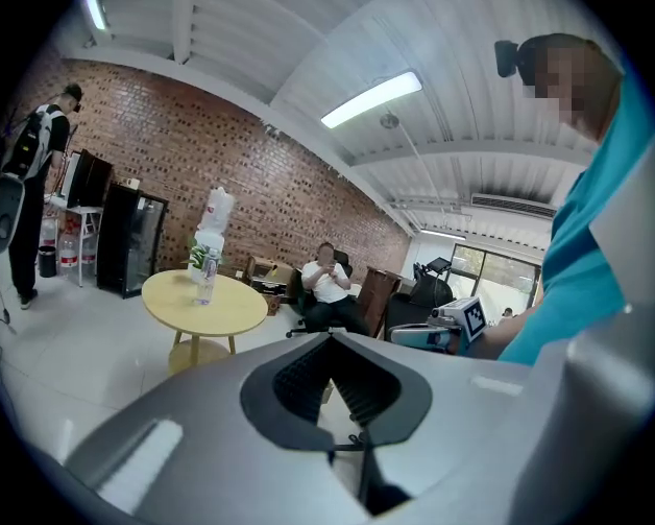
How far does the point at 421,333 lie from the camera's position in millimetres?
207

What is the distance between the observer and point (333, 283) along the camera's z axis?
2.16 meters

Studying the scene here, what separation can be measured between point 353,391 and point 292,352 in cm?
4.6

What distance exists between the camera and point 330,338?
95 mm

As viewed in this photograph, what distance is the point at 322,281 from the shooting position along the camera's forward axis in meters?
2.14

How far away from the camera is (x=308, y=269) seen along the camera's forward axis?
2255mm

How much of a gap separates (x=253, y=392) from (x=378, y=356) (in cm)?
5.8

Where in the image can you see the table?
(227, 309)

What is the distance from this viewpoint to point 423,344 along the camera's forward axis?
0.20 m

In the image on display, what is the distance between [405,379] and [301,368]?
5.1 cm

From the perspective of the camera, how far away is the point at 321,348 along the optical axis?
0.09 m

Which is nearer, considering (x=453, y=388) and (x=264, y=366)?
(x=453, y=388)

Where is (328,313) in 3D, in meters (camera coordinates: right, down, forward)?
(0.006, 0.656, 1.959)

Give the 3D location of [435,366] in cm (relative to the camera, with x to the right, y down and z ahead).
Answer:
(4.7, 4.6, 5.3)

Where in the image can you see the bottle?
(205, 278)

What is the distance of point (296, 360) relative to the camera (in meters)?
0.07
